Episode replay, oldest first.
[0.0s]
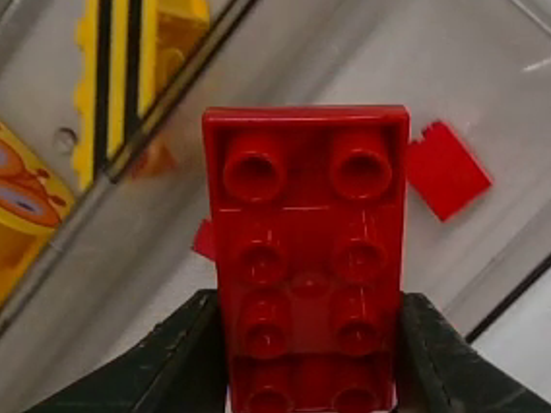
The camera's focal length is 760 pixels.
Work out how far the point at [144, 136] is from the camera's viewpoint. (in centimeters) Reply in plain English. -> The point at [144, 136] lies at roughly 18.7 centimetres from the camera.
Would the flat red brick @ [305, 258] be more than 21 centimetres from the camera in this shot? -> No.
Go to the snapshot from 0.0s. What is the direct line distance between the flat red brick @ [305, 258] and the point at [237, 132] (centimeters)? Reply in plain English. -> The direct distance between the flat red brick @ [305, 258] and the point at [237, 132] works out to 2.5 centimetres.
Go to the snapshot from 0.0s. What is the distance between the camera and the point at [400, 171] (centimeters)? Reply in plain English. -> The point at [400, 171] sits 12.3 centimetres from the camera.
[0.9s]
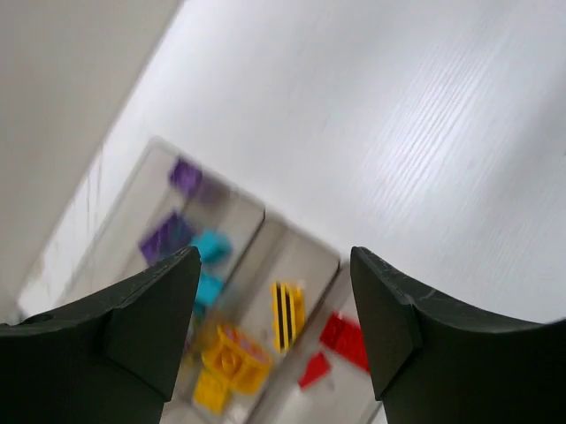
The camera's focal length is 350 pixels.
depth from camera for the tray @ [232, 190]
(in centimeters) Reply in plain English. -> The camera's distance to the tray @ [232, 190] comes out to 38.7 centimetres.
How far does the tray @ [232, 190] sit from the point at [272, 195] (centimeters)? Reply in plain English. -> The distance of the point at [272, 195] from the tray @ [232, 190] is about 4.9 centimetres.
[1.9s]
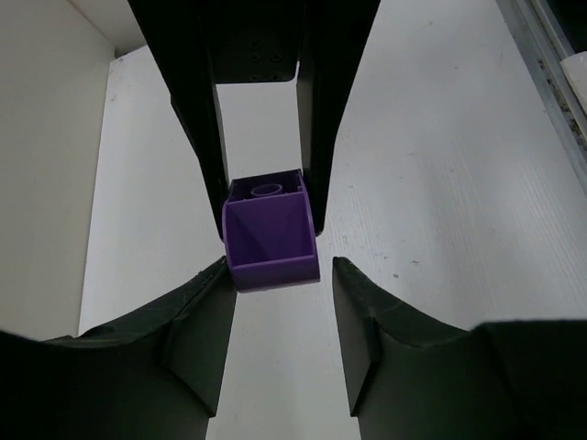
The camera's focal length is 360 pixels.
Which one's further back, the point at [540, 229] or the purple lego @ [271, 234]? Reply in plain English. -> Of the point at [540, 229] and the purple lego @ [271, 234], the one with the larger depth is the point at [540, 229].
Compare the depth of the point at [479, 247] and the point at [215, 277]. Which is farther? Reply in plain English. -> Seen from the camera, of the point at [479, 247] and the point at [215, 277] the further one is the point at [479, 247].
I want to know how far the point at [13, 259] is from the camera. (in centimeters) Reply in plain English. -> The estimated depth of the point at [13, 259] from the camera is 48.7 centimetres.
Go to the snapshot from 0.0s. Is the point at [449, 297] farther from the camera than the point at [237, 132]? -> Yes.
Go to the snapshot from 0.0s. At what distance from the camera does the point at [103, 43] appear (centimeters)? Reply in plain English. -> The point at [103, 43] lies at roughly 18.7 centimetres from the camera.
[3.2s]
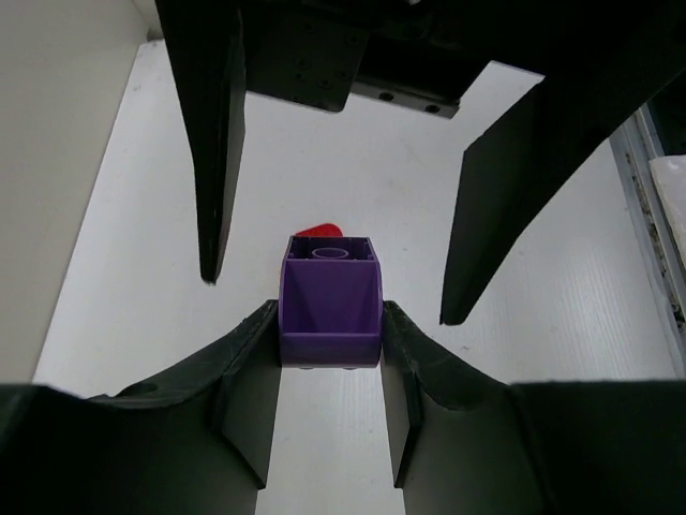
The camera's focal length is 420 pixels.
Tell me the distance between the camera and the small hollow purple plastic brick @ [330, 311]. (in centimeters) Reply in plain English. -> Measured from the camera, the small hollow purple plastic brick @ [330, 311] is 14.0 centimetres away.
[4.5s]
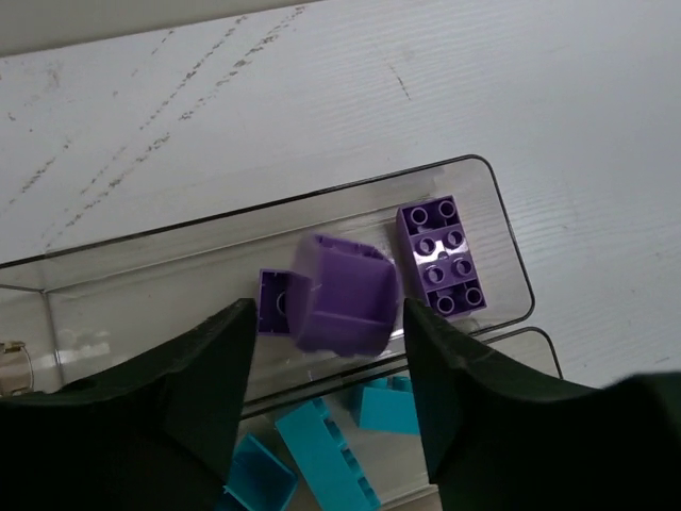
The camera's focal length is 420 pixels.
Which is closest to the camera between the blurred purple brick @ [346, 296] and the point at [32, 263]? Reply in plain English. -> In the comparison between the blurred purple brick @ [346, 296] and the point at [32, 263], the closer to the camera is the blurred purple brick @ [346, 296].
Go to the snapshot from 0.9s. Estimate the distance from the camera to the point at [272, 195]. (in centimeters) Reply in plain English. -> In camera coordinates, the point at [272, 195] has a depth of 37.2 centimetres.
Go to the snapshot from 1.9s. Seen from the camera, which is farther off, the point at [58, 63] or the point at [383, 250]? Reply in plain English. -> Out of the point at [58, 63] and the point at [383, 250], the one further from the camera is the point at [58, 63].
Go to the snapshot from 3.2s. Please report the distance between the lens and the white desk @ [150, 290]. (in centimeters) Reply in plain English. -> The white desk @ [150, 290] is at a depth of 52.4 centimetres.
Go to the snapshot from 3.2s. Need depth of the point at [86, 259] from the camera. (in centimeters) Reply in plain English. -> The point at [86, 259] sits 56.5 centimetres from the camera.
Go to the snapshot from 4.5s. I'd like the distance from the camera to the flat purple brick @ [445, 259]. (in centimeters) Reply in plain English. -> The distance between the lens and the flat purple brick @ [445, 259] is 21.8 centimetres.
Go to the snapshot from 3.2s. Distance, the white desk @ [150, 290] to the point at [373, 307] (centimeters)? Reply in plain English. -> The vector from the white desk @ [150, 290] to the point at [373, 307] has a length of 46.1 centimetres.
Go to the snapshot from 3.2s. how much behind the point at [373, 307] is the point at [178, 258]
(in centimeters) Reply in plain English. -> The point at [178, 258] is farther from the camera than the point at [373, 307] by 39.5 centimetres.
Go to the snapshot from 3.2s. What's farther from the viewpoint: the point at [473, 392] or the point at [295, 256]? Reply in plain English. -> Of the pair the point at [473, 392] and the point at [295, 256], the one farther out is the point at [295, 256].
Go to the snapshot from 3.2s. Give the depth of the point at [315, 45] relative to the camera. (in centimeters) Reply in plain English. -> In camera coordinates, the point at [315, 45] has a depth of 13.9 centimetres.
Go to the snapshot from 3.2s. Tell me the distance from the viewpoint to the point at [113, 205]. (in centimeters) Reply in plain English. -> The point at [113, 205] appears at a camera distance of 59.6 centimetres.
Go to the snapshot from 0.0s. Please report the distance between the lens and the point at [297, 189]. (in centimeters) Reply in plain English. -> The depth at the point at [297, 189] is 12.5 centimetres.
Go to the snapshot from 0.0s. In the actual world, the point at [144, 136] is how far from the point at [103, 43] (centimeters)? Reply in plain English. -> Measured point to point, the point at [144, 136] and the point at [103, 43] are 2.4 centimetres apart.
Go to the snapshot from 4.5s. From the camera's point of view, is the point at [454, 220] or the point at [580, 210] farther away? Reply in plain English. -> Ranking the point at [580, 210] and the point at [454, 220] by depth, the farther comes out as the point at [580, 210].
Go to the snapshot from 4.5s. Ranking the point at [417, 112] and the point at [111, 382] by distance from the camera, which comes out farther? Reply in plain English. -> Of the pair the point at [417, 112] and the point at [111, 382], the one farther out is the point at [417, 112].
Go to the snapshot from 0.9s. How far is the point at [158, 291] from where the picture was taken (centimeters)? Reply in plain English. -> Relative to the camera, the point at [158, 291] sits at a depth of 10.6 centimetres.
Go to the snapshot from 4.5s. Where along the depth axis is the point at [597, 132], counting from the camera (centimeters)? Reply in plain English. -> Judging by eye, the point at [597, 132] is 26.7 centimetres from the camera.
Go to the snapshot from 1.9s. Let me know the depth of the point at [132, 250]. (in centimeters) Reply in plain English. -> The depth of the point at [132, 250] is 56.5 centimetres.
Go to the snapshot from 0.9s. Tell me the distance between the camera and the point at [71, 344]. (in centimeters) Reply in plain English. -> The depth of the point at [71, 344] is 6.4 centimetres.
